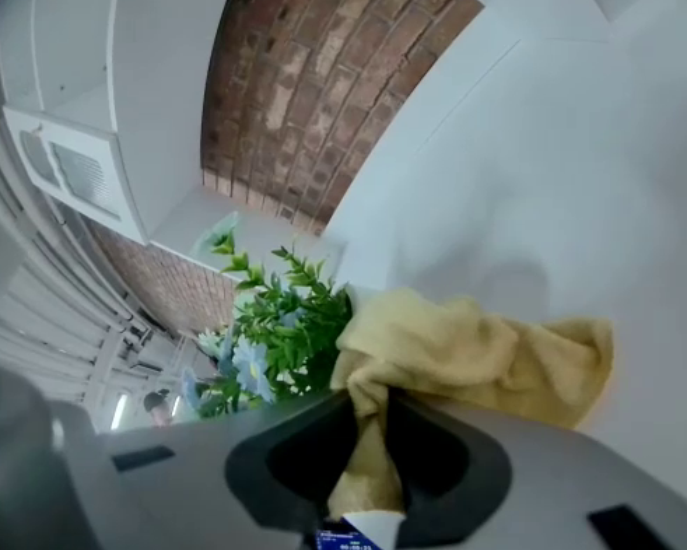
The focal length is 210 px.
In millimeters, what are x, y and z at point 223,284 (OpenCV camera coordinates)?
(-754, 55, 1255)

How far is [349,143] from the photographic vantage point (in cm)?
49.6

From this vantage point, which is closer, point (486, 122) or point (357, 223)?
point (486, 122)

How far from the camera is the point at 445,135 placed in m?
0.312

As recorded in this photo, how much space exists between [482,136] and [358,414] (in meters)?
0.336

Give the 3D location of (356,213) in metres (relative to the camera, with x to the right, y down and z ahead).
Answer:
(0.033, -0.170, 0.573)

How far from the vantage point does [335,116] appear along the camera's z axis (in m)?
0.450

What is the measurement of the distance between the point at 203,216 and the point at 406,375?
0.662 meters

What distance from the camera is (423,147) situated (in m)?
0.384

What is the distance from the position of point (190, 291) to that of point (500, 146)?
6.141ft

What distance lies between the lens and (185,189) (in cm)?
52.9

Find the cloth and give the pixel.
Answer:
(475, 356)

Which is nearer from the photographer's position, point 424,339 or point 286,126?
point 424,339

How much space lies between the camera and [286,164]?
578 mm

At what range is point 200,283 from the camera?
1.311 meters

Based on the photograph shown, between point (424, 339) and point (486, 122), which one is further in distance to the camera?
point (486, 122)

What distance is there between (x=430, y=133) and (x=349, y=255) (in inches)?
13.98

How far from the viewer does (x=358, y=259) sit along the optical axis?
1.590ft
